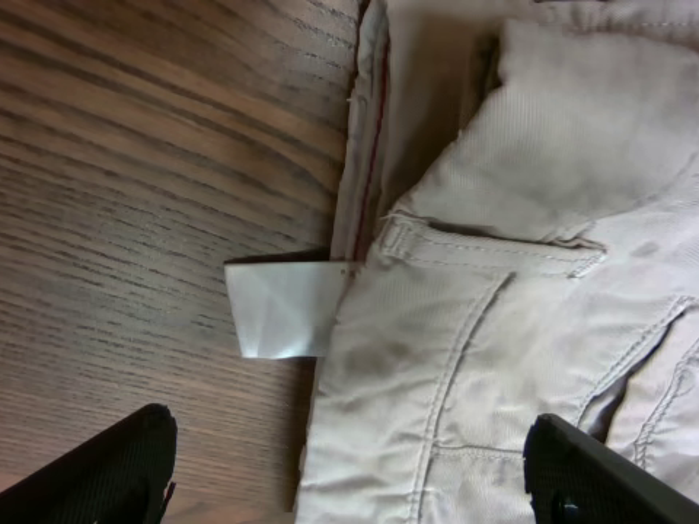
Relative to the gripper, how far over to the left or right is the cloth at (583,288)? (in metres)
I need to move sideways to line up with the cloth at (583,288), and the move is 0.079 m to the right.
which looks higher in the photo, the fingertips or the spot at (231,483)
In the photo, the fingertips appear higher than the spot at (231,483).
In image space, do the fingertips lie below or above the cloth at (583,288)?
In the image, the fingertips are below the cloth at (583,288).
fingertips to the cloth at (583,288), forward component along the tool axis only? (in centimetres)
Projected onto the approach axis, the distance from the fingertips to the cloth at (583,288) comes to 7.0 cm.
